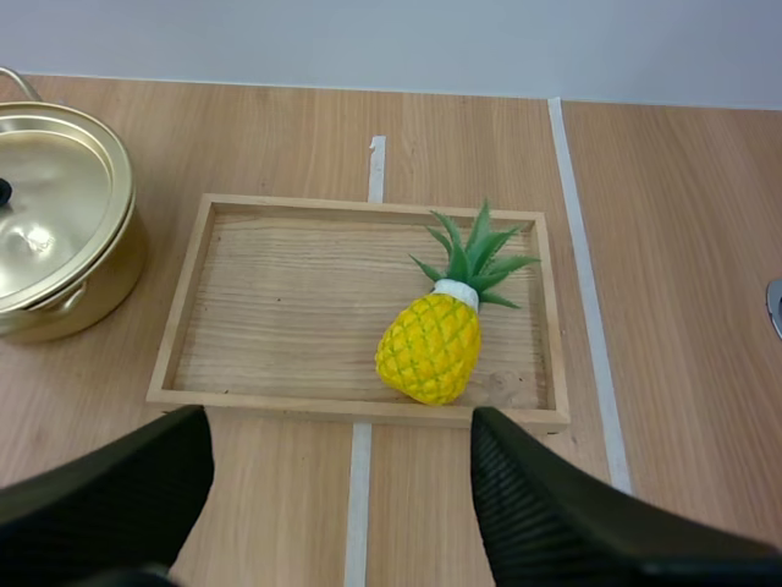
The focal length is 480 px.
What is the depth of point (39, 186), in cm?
29.7
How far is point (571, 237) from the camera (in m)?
0.381
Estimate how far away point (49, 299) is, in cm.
26.8
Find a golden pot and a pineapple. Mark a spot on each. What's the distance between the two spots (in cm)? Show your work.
Golden pot: pixel (71, 232), depth ≈ 28.7 cm
Pineapple: pixel (430, 347), depth ≈ 26.8 cm
Offset in the image plane ≈ 22.8 cm
Depth offset = 28.7 - 26.8 = 1.9 cm
Straight-line distance = √(offset in the image plane² + depth offset²) = √(22.8² + 1.9²) = 22.9 cm
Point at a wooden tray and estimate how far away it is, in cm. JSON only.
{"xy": [291, 287], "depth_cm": 34.5}
